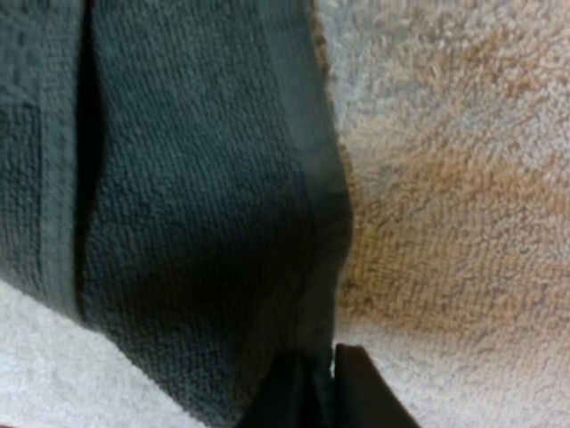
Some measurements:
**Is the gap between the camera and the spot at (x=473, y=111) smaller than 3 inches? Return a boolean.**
false

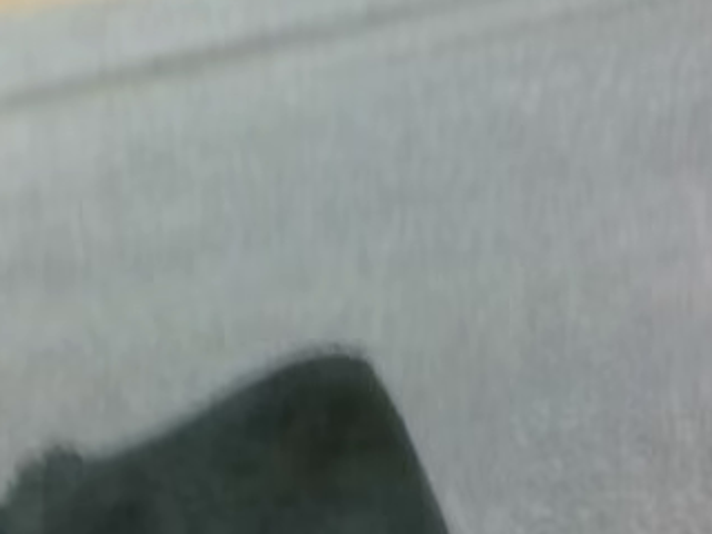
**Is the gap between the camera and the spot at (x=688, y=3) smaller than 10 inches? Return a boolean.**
false

